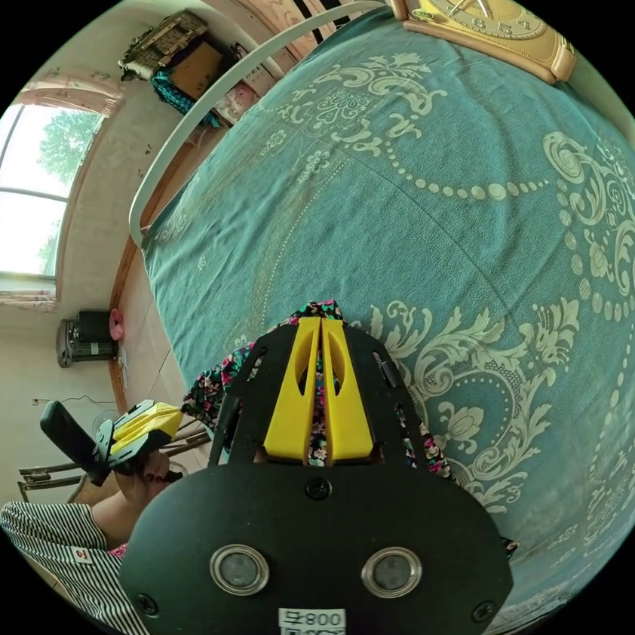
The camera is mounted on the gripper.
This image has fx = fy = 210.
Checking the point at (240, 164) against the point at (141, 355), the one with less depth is the point at (240, 164).
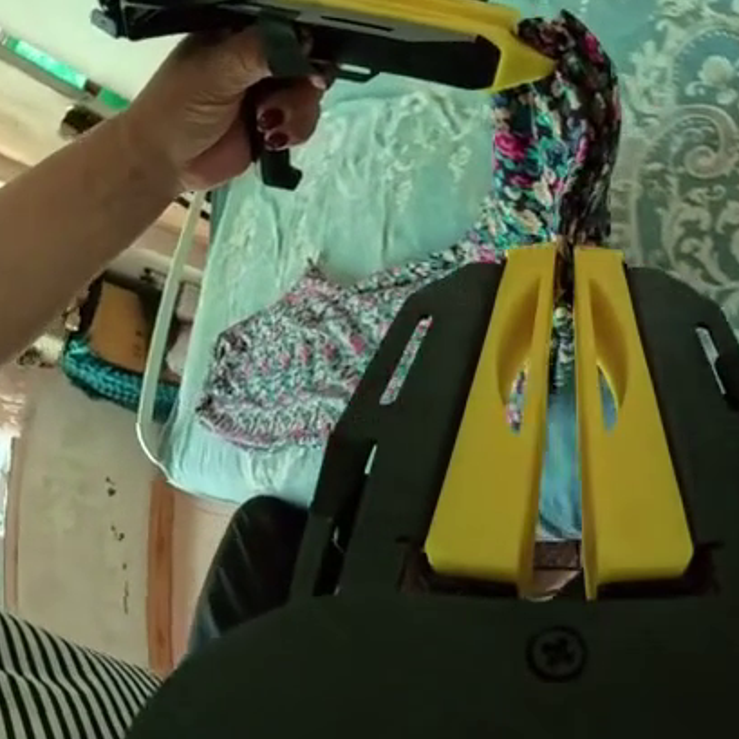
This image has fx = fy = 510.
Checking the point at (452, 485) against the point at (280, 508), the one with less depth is the point at (452, 485).
